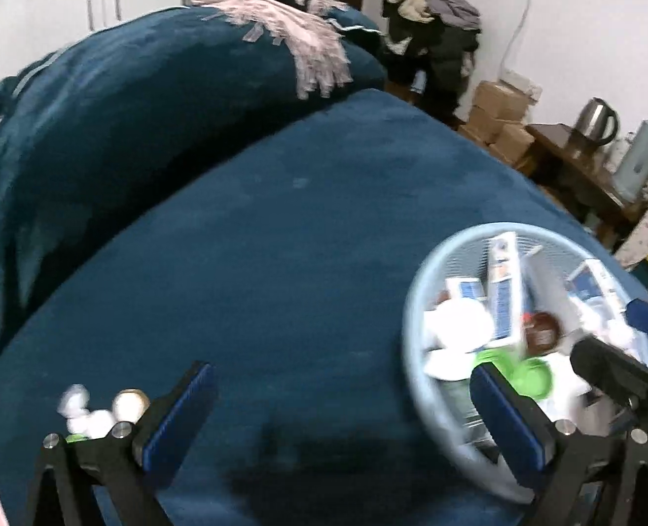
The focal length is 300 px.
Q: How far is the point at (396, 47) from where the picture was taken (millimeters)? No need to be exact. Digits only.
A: 1181
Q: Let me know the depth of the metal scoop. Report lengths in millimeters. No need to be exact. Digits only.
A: No metal scoop visible
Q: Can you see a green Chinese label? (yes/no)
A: No
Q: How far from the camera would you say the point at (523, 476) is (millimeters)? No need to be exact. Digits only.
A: 54
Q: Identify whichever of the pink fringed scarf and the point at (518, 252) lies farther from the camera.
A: pink fringed scarf
